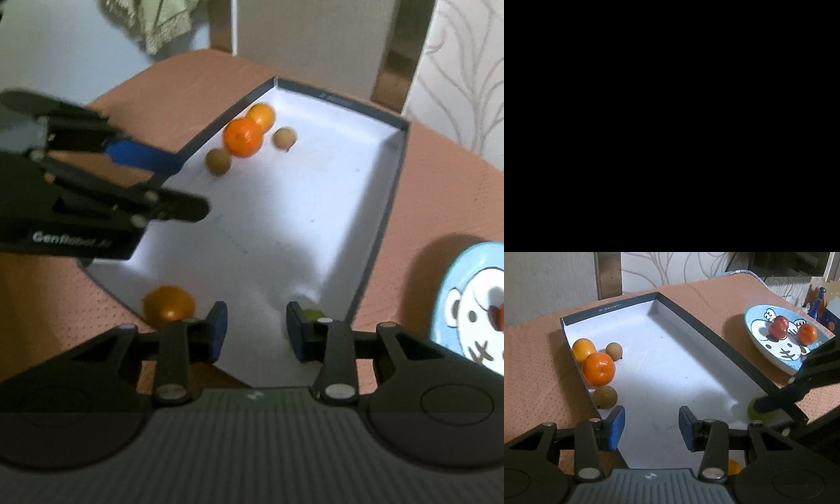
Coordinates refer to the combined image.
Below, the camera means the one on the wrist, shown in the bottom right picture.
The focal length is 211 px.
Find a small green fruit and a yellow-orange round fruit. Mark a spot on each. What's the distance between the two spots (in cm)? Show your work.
Small green fruit: at (756, 412), depth: about 19.9 cm
Yellow-orange round fruit: at (583, 350), depth: about 25.5 cm
Difference across the image: about 20.8 cm
Depth difference = 25.5 - 19.9 = 5.6 cm
Total distance = sqrt(difference across the image^2 + depth difference^2) = sqrt(20.8^2 + 5.6^2) = 21.5 cm
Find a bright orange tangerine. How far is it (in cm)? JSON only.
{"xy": [598, 369], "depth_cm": 22.7}
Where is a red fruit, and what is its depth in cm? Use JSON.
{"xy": [778, 328], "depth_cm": 31.5}
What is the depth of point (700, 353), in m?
0.29
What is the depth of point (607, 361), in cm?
23.5
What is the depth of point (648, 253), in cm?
51.0
